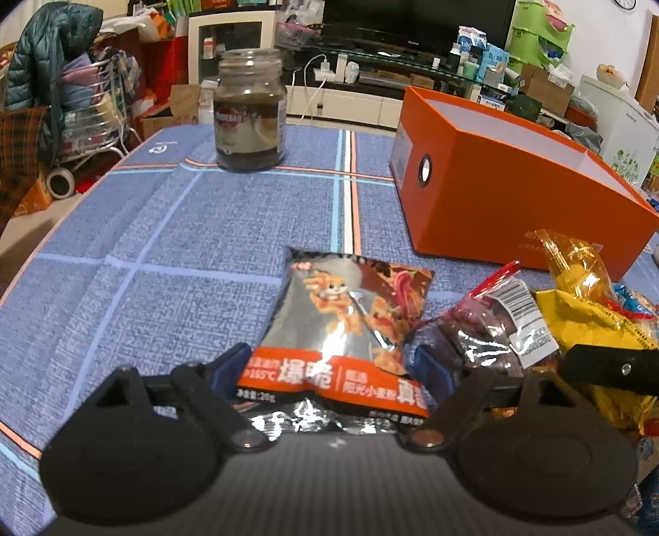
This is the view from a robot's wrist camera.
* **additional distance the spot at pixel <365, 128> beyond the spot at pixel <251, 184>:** 107.3 cm
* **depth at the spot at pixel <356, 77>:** 123.8 cm
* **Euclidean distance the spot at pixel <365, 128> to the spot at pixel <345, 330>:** 144.3 cm
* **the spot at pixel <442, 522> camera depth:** 3.9 cm
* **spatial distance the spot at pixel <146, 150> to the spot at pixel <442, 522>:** 46.4 cm
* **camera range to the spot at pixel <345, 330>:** 11.3 cm
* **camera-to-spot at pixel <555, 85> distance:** 112.4 cm
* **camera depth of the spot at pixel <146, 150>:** 33.7 cm
